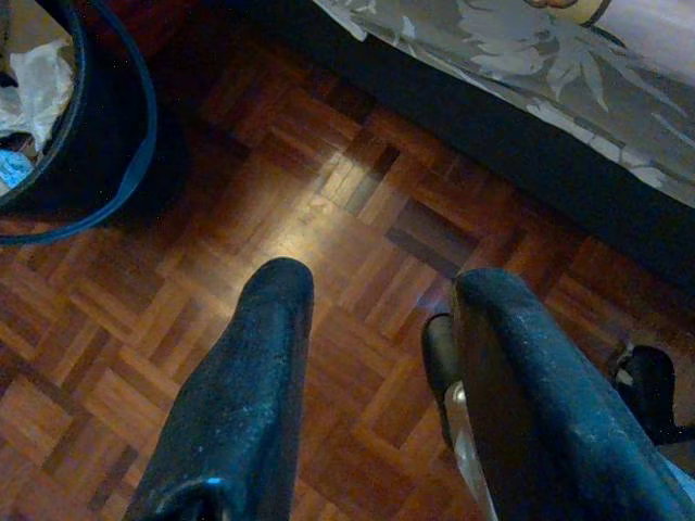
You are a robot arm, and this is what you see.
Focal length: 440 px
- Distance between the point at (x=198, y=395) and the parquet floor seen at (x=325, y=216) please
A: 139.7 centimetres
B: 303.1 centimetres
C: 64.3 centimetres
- C
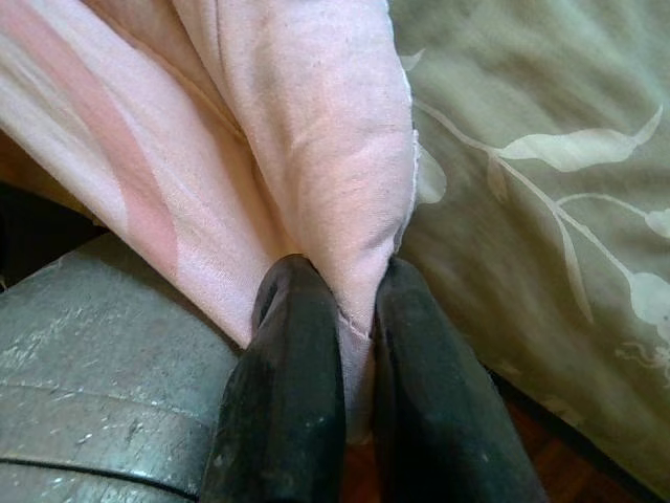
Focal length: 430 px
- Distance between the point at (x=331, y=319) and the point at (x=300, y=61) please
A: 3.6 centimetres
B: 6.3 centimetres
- B
